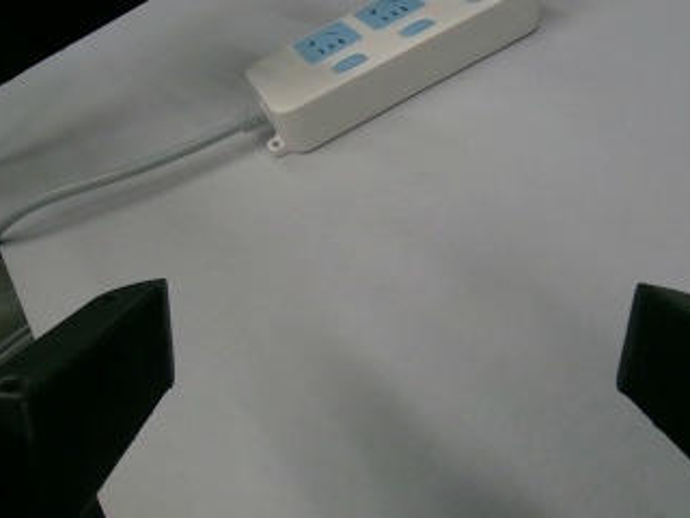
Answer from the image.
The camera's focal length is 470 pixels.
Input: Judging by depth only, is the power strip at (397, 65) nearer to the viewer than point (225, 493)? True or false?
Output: false
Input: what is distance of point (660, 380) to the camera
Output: Looks like 0.077 m.
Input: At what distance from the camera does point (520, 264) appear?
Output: Around 0.176 m.
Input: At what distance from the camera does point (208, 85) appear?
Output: The camera is 0.346 m from point (208, 85).
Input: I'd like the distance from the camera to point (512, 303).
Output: Around 0.167 m.
